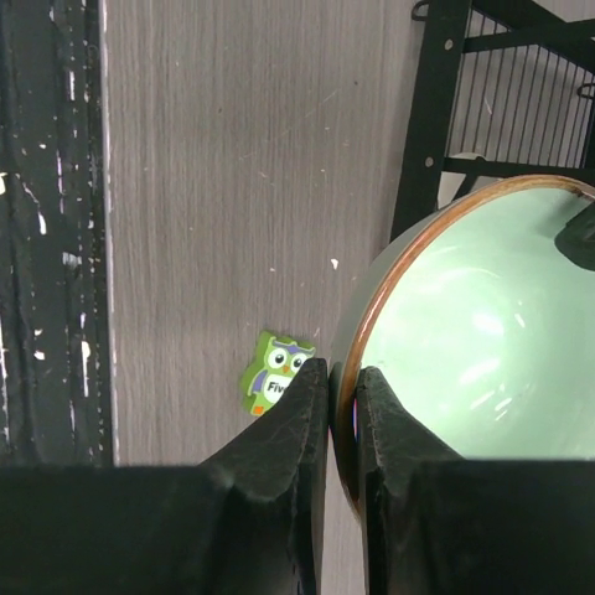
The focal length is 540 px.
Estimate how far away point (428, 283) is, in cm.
17.1
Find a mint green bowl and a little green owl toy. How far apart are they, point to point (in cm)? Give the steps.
Mint green bowl: pixel (507, 337), depth ≈ 19.0 cm
Little green owl toy: pixel (280, 353), depth ≈ 45.4 cm
Difference across the image ≈ 12.0 cm
Depth difference = 45.4 − 19.0 = 26.4 cm
Distance = √(difference across the image² + depth difference²) = √(12.0² + 26.4²) = 29.0 cm
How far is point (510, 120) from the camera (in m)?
0.577
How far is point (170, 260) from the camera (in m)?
0.400
